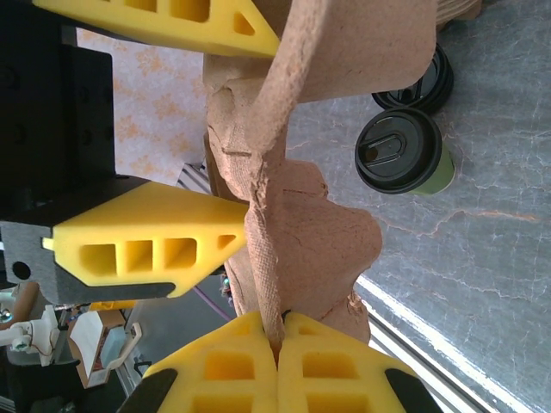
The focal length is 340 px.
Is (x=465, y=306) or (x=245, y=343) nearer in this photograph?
(x=245, y=343)

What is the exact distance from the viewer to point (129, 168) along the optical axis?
28.66 inches

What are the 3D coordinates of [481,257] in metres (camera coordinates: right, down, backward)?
(0.225, 0.060, -0.370)

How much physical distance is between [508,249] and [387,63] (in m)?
0.351

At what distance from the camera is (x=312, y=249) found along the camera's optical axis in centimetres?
9.6

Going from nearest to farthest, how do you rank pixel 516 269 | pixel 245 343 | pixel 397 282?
pixel 245 343
pixel 516 269
pixel 397 282

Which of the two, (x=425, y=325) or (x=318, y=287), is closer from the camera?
(x=318, y=287)

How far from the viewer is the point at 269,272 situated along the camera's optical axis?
0.075m

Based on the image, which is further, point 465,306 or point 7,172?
point 465,306

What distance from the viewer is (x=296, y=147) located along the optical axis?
1.888 ft

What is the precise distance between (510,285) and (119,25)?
16.08 inches

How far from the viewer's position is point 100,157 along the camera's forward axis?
0.462 feet

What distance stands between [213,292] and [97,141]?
1.897 ft

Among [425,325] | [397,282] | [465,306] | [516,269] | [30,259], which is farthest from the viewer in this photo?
[397,282]

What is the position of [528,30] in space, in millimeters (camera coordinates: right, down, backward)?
(276, -192, -370)

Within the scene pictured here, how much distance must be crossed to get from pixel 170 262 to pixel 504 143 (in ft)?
1.302

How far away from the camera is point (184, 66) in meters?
0.701

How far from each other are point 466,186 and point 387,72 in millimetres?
352

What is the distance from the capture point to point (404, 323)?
41.7 centimetres

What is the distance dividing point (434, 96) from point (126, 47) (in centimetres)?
54.4

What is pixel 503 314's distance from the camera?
0.350 meters

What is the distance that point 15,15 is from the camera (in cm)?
9.6

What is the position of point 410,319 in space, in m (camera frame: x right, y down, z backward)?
(0.162, 0.143, -0.412)
